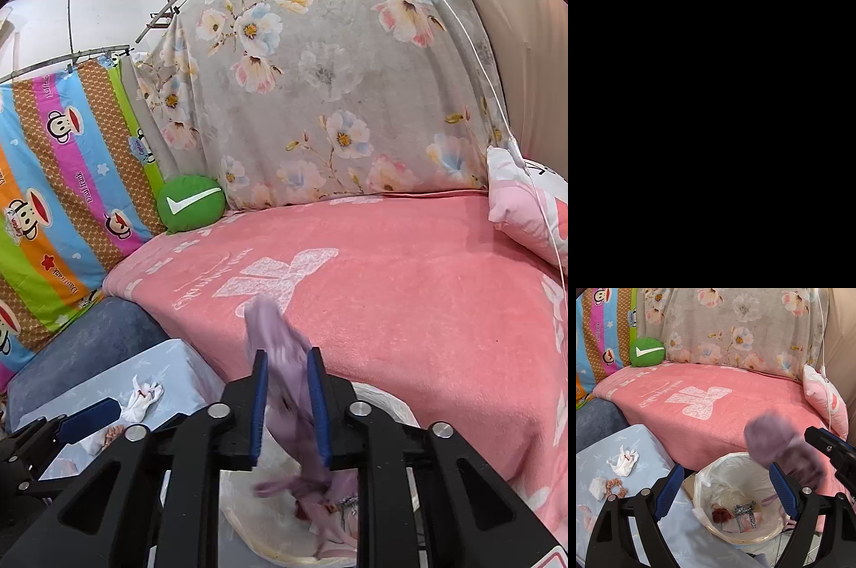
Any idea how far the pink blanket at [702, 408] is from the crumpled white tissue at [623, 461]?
0.327 m
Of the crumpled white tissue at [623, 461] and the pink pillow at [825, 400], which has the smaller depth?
the crumpled white tissue
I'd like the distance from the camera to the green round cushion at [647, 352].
0.928 m
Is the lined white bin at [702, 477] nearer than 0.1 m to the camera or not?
no
